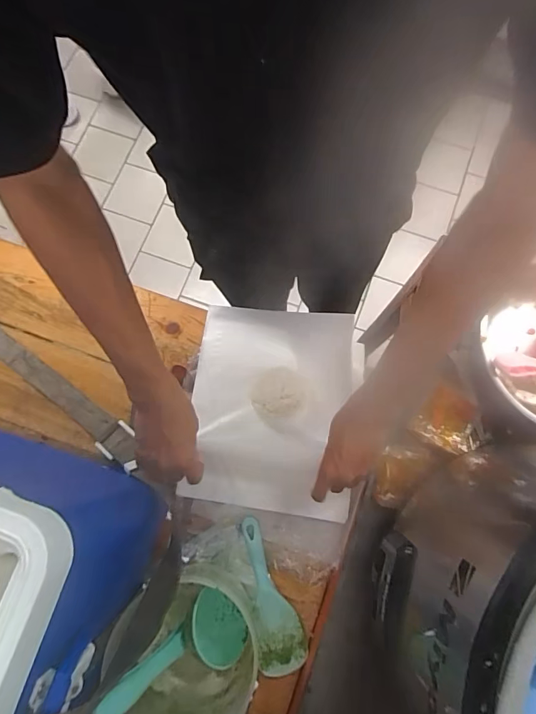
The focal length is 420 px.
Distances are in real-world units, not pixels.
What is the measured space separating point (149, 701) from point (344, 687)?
230 mm

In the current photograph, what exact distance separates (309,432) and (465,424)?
21.8 cm

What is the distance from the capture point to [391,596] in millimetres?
415

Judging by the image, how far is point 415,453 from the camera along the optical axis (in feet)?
1.86

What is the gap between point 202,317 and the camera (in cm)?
67.9

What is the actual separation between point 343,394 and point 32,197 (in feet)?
1.42

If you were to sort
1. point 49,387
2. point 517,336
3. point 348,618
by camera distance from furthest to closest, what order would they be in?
1. point 49,387
2. point 517,336
3. point 348,618

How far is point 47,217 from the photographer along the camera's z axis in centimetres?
37.8

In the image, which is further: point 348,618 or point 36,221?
point 348,618

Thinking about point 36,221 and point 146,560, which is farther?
point 146,560

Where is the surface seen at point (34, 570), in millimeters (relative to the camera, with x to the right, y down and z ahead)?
(-154, 142, 296)

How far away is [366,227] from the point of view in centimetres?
58.4

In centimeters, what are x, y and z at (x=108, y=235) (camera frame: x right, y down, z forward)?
(-15.9, -12.3, 43.2)

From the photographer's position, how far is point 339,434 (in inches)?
20.56

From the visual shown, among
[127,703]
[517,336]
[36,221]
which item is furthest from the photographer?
[517,336]

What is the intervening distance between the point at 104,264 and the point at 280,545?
1.422 feet

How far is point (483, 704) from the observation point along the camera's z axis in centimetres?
25.0

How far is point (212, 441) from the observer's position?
63.5 centimetres

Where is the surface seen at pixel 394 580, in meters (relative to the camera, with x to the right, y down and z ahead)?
(0.127, 0.221, 0.421)

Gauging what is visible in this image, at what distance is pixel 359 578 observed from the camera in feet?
1.82

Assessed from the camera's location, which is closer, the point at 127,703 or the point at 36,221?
the point at 36,221

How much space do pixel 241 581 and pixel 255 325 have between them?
0.36 meters

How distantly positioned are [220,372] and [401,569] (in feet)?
1.18
